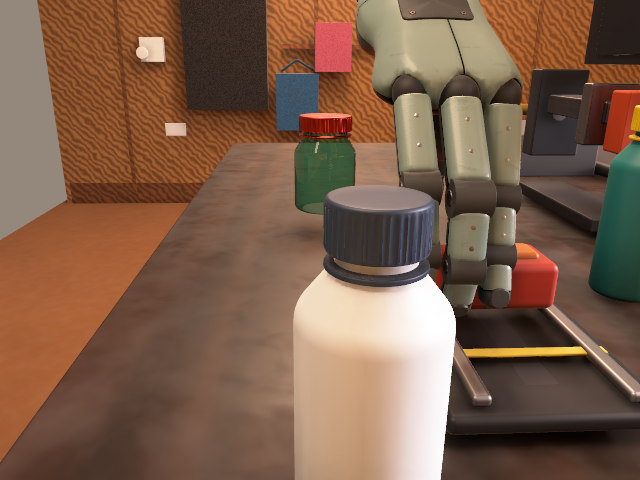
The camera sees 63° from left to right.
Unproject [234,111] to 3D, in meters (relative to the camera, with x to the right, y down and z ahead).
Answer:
(-0.548, -0.823, 3.336)

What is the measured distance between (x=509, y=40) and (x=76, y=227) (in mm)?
2862

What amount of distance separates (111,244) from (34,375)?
1.216 metres

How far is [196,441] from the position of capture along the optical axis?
20.1 cm

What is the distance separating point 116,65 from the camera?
321.2cm

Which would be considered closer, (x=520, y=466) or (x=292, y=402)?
(x=520, y=466)

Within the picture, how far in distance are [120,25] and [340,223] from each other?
349.7 cm

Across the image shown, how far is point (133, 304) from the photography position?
313 mm

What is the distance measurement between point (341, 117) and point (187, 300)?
241mm

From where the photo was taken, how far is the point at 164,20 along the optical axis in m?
3.145

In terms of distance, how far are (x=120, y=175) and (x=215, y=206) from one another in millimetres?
3167

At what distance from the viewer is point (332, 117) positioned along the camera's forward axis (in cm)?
47.7

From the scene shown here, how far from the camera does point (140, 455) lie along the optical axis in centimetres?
19.3

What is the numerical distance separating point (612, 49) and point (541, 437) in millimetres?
540

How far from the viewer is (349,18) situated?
10.480 ft

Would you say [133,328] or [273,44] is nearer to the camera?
[133,328]

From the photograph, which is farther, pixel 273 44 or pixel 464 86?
pixel 273 44

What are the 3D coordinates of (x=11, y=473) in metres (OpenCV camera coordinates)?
(-0.109, 0.083, 0.184)

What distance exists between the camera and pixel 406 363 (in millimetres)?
123

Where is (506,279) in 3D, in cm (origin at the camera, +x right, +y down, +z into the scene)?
(8.1, 1.7, 22.5)

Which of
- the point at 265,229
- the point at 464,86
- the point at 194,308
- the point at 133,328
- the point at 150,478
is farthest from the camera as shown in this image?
the point at 265,229

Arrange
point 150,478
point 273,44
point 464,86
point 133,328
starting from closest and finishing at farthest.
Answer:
point 150,478 → point 464,86 → point 133,328 → point 273,44

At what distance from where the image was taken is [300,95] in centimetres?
319.1
